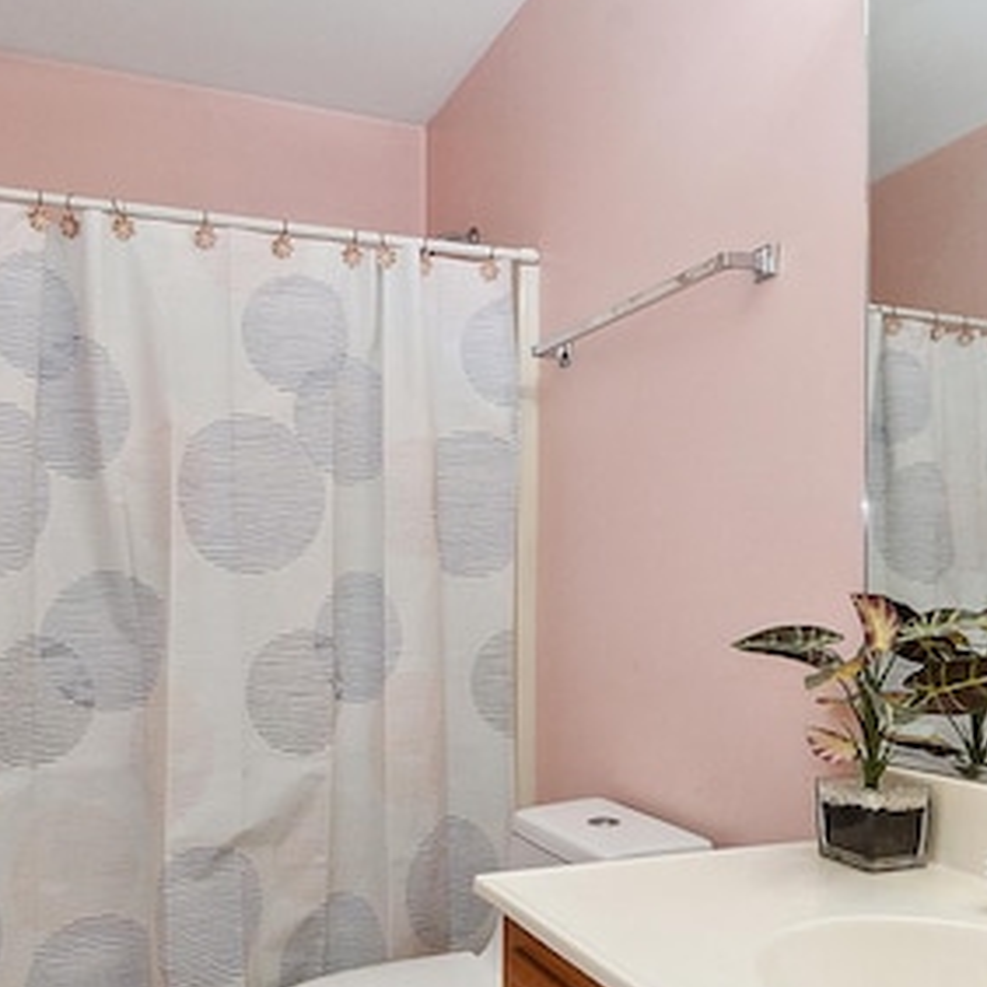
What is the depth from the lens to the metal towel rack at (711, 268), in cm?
141.2
